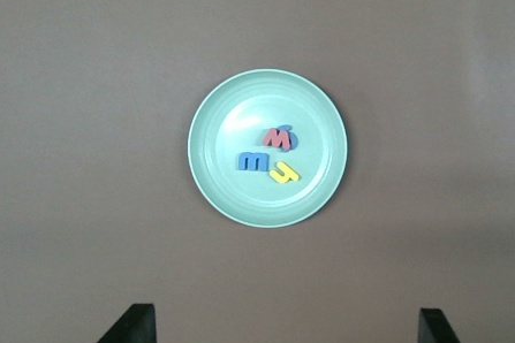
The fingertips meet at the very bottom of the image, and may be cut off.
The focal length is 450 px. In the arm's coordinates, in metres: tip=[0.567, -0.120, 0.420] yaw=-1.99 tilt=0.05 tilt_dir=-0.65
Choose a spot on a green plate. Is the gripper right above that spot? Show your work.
Green plate: pixel (264, 121)
Spot straight below the gripper: (305, 196)
Offset right in the picture ~ -0.051 m
Offset up in the picture ~ 0.098 m
Picture right, in the arm's axes = (cos(yaw), sin(yaw)) = (cos(-1.99), sin(-1.99)) = (-0.407, -0.913)
Picture up, in the arm's axes = (-sin(yaw), cos(yaw)) = (0.913, -0.407)
Move = offset right * picture right + offset up * picture up = -0.051 * (-0.407, -0.913) + 0.098 * (0.913, -0.407) = (0.110, 0.007) m
New position = tip + move = (0.567, -0.120) + (0.110, 0.007) = (0.677, -0.113) m
Length of the move = sqrt(0.110**2 + 0.007**2) = 0.110 m
Lined up (within 0.02 m)? 0.110 >= 0.02, so no
